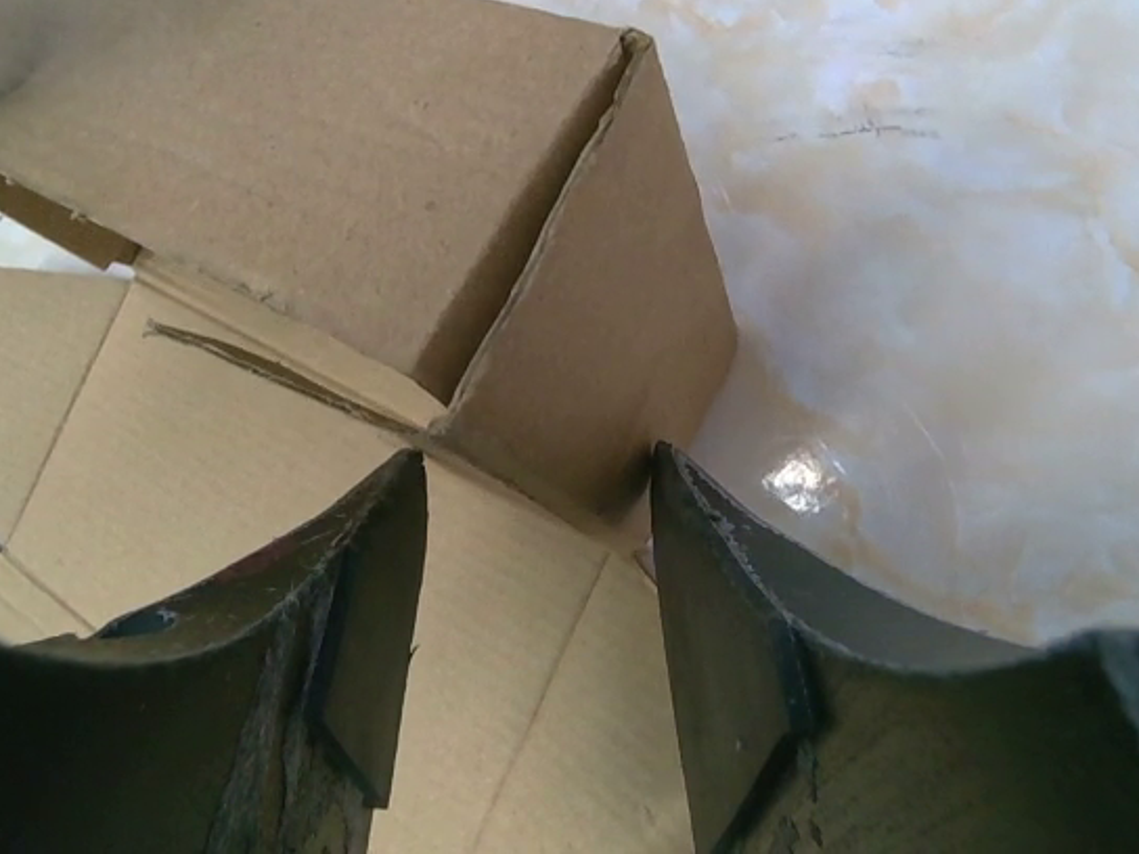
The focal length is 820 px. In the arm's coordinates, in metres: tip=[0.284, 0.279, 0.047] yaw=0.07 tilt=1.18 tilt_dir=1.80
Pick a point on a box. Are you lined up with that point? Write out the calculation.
Box: at (400, 210)
Where the gripper would land if it went straight down: (597, 490)
Error right in the picture ≈ 0.007 m (as if seen from straight overhead; perspective puts the point's pixel left of the landing spot)
Error up in the picture ≈ 0.021 m
Picture right, in the arm's axes = (cos(yaw), sin(yaw)) = (cos(0.07), sin(0.07)) = (0.998, 0.070)
Picture up, in the arm's axes = (-sin(yaw), cos(yaw)) = (-0.070, 0.998)
Move = error right × picture right + error up × picture up = 0.007 × (0.998, 0.070) + 0.021 × (-0.070, 0.998) = (0.006, 0.021) m
Target = tip + move = (0.284, 0.279) + (0.006, 0.021) = (0.290, 0.300) m
Length of the move = √(0.006² + 0.021²) = 0.022 m
Lined up (within 0.02 m)? 0.022 ≥ 0.02, so no
